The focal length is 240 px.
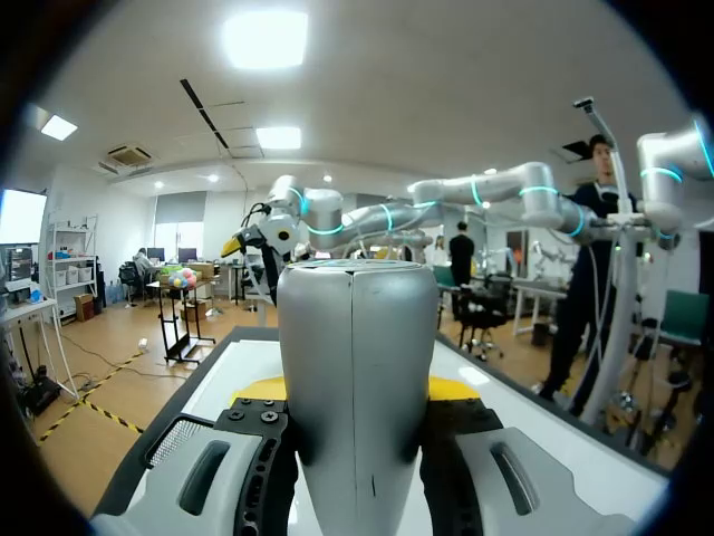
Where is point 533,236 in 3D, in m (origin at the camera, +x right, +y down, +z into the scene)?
(3.634, -0.861, 4.013)

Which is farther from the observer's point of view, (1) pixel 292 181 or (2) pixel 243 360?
(1) pixel 292 181

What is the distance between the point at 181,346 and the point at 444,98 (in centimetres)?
373.4

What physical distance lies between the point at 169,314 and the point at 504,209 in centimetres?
675.3

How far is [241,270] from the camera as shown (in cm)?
432.8

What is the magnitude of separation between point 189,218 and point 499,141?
237.98 inches

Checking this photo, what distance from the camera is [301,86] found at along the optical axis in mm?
1669

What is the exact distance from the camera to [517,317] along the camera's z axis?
9.393 ft

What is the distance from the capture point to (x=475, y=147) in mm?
2729

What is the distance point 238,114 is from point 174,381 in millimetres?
2786

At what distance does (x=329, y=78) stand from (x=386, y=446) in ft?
7.967

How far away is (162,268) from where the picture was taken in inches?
67.04

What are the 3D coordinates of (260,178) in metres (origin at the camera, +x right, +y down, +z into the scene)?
(-1.987, -1.919, 4.015)

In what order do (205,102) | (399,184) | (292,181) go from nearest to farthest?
(292,181) < (205,102) < (399,184)

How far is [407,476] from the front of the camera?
0.245ft

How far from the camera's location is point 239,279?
4.322 metres

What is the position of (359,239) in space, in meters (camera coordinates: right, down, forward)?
(-0.008, -0.110, 0.697)

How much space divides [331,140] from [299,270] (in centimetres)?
346.4

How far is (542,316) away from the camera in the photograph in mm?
3099

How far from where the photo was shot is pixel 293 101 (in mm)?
1905

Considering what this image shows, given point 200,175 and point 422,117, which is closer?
point 422,117

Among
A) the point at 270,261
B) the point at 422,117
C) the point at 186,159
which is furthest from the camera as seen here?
the point at 186,159

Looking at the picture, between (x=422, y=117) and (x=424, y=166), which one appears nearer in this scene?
(x=422, y=117)
